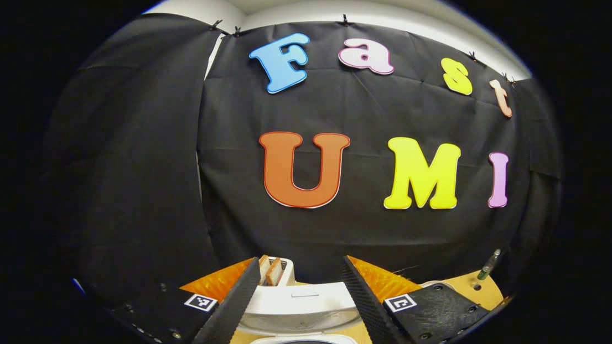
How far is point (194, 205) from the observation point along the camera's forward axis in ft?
1.853

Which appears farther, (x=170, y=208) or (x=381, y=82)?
(x=381, y=82)

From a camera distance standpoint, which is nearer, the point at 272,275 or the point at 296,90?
the point at 272,275

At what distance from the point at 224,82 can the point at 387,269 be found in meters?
1.099

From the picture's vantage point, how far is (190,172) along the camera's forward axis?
21.83 inches

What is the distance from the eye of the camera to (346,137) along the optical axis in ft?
1.900

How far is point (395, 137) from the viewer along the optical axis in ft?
1.805

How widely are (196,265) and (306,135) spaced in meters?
0.733

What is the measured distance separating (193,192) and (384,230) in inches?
28.55

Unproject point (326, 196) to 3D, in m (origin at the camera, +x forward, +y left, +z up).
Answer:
(0.594, -0.071, -0.093)

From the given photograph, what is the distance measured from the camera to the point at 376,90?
0.548 m

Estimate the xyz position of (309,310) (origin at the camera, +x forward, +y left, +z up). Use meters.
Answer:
(0.115, -0.003, -0.144)

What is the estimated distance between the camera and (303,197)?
1.992 ft

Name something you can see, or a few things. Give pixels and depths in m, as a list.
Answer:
- white rice cooker (303, 308): 0.117 m

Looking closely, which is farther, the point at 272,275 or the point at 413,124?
the point at 413,124

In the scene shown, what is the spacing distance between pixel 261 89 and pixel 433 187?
2.531ft

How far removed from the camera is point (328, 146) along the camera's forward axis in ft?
1.935

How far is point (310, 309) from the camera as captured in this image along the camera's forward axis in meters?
0.116
